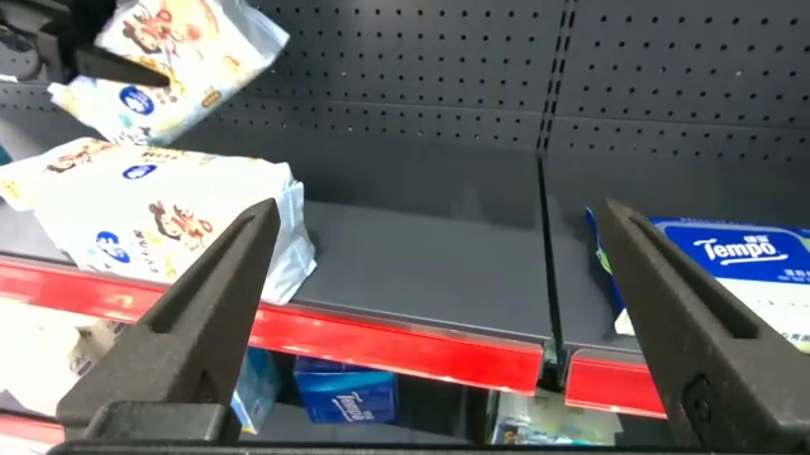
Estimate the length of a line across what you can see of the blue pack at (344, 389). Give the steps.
True size ≈ 13.6 cm
Endpoints: (299, 389), (395, 389)
Size in the image = 395 − 299 = 96 px
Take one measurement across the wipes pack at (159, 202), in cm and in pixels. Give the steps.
True size ≈ 10.9 cm
Endpoints: (147, 280), (168, 150)
Size in the image = √((168 − 147)² + (280 − 150)²) = 132 px
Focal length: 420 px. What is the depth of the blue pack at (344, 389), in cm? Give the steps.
Distance = focal length × true size ÷ size in the image = 420 × 13.6 ÷ 96 = 59.5 cm
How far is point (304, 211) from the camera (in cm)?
44.3
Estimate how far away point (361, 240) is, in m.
0.406
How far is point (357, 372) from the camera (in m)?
0.568
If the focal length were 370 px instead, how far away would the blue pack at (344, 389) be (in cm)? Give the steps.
Distance = focal length × true size ÷ size in the image = 370 × 13.6 ÷ 96 = 52.4 cm
